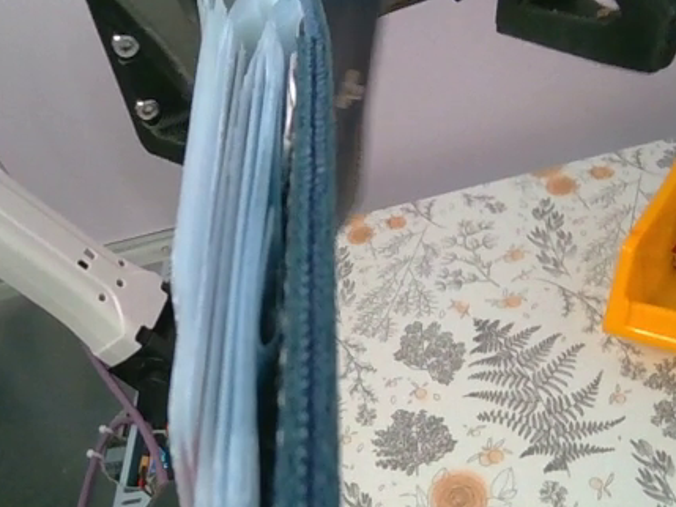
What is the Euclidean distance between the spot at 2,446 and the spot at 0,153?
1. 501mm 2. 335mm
2.
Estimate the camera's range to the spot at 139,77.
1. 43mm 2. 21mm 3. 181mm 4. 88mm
3.
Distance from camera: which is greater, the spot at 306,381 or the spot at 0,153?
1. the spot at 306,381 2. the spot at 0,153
2.
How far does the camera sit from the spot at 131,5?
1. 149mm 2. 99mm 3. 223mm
1.
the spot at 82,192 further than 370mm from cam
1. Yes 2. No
1.
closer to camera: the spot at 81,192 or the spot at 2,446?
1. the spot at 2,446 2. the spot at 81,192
1.
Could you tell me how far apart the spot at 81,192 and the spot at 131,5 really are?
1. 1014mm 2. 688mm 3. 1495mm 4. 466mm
2.
